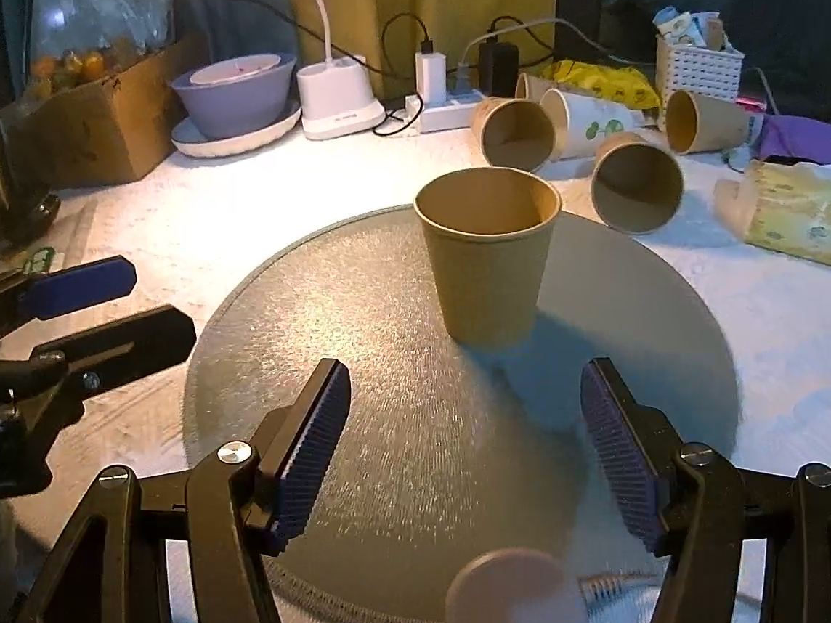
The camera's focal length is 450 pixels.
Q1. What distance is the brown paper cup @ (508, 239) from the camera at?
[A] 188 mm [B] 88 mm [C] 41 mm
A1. A

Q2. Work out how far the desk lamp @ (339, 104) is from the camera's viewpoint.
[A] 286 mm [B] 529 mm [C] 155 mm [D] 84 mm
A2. B

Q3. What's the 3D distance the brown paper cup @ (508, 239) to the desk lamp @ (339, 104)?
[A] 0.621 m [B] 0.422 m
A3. B

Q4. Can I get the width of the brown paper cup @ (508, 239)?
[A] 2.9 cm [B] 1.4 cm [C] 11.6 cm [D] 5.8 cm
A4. D

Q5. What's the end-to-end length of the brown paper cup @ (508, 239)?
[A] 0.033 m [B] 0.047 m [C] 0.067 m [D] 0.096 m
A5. D

